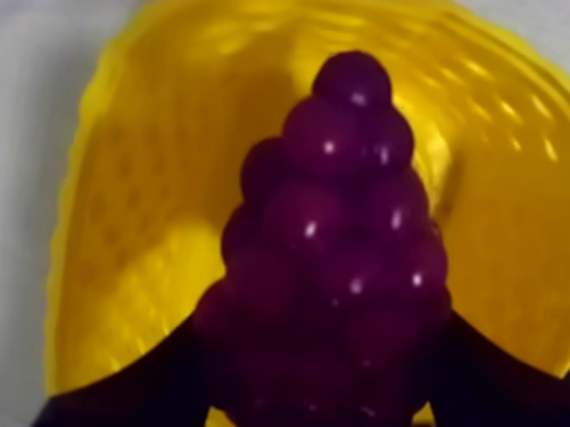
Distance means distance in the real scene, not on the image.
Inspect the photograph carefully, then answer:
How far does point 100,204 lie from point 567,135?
17.9 cm

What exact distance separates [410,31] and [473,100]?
5.8 cm

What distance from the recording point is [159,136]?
0.594ft

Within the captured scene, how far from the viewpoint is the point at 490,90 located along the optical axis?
159 millimetres

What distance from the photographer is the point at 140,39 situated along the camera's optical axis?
13.8 centimetres

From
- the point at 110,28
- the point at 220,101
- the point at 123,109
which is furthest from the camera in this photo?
the point at 110,28

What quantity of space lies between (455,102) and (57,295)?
0.648 feet

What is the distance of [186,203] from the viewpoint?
0.23 meters

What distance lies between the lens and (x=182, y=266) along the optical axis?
0.25m

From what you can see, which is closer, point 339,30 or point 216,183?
point 339,30

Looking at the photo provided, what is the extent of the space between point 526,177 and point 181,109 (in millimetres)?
154

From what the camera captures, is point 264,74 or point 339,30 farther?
point 264,74

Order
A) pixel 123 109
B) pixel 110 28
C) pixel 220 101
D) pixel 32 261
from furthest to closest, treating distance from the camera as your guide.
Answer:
pixel 32 261 → pixel 110 28 → pixel 220 101 → pixel 123 109

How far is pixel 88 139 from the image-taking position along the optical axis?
0.14 metres

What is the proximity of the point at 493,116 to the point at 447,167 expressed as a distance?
0.170 feet

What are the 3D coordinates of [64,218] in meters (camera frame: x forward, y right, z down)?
(0.147, -0.081, 0.002)

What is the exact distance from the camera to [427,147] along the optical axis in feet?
0.74

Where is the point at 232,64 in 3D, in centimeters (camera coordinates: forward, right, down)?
(18.8, -2.4, -6.7)

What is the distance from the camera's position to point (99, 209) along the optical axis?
0.16m

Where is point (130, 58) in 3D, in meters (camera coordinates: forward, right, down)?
(0.140, -0.054, -0.054)

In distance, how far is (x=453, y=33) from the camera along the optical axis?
0.414ft

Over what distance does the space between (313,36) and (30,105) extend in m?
0.20

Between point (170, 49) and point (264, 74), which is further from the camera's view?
point (264, 74)
